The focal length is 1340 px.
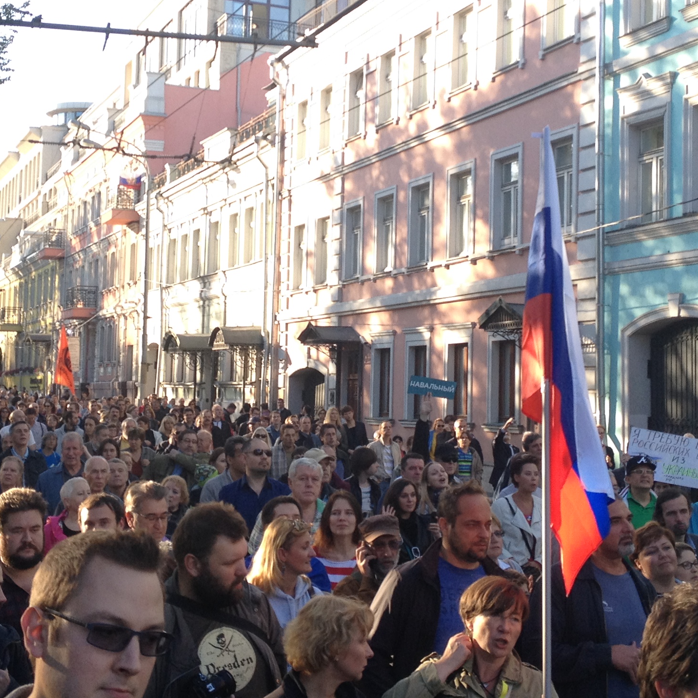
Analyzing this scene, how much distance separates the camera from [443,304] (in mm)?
28452

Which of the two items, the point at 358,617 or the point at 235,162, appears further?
the point at 235,162

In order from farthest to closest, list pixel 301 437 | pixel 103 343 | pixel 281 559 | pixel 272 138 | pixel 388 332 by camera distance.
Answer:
pixel 103 343
pixel 272 138
pixel 388 332
pixel 301 437
pixel 281 559

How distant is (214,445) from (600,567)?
1719 cm

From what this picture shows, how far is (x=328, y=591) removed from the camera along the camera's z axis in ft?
22.4

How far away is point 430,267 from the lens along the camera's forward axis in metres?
29.2

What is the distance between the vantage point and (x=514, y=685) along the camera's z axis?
193 inches

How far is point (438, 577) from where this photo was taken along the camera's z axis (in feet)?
19.6

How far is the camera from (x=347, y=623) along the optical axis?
441 centimetres

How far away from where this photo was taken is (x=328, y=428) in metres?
17.8

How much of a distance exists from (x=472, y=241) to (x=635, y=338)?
6.36 m

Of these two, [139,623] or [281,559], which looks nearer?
[139,623]

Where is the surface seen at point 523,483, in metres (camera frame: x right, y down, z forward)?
(1.27, 0.98, 9.92)

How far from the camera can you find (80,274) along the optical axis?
2640 inches

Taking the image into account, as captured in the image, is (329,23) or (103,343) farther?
(103,343)

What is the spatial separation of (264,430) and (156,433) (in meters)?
13.8

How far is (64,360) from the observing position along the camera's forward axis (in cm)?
3409

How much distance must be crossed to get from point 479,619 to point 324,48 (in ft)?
105

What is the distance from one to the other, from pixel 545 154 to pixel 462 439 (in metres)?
12.5

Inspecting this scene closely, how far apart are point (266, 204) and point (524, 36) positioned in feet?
49.1

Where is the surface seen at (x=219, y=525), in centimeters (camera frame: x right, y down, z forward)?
(-48, 66, 504)

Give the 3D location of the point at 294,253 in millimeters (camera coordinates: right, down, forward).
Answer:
(-1520, -2676, 37347)

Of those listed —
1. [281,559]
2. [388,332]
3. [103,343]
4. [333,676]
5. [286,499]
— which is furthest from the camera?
[103,343]
